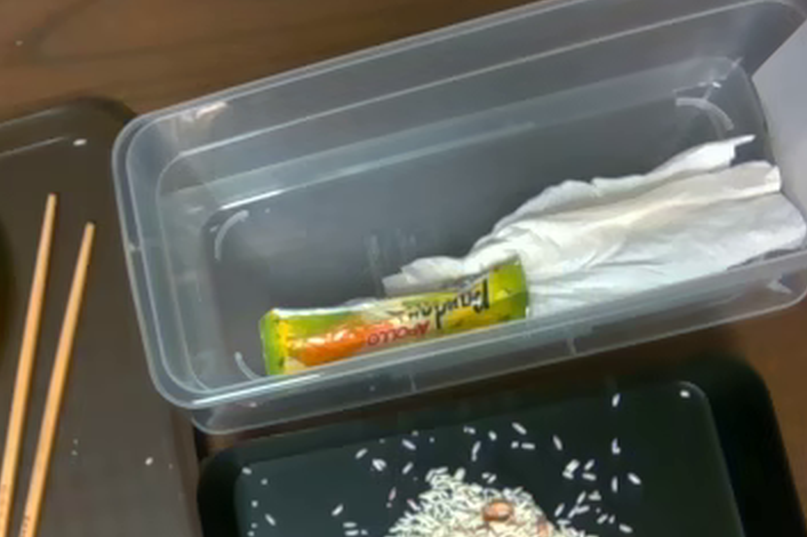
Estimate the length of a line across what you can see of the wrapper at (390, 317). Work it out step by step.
True size ≈ 13.2 cm
Endpoints: (263, 346), (526, 288)
Size in the image = sqrt((526 - 263)^2 + (346 - 288)^2) = 269 px
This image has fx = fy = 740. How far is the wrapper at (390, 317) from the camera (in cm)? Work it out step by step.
Depth = focal length * true size / size in the image = 740 * 13.2 / 269 = 36.3 cm
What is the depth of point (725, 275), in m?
0.332
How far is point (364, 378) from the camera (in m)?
0.383
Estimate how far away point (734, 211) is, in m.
0.357
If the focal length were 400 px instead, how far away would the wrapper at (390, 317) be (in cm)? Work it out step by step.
Depth = focal length * true size / size in the image = 400 * 13.2 / 269 = 19.6 cm
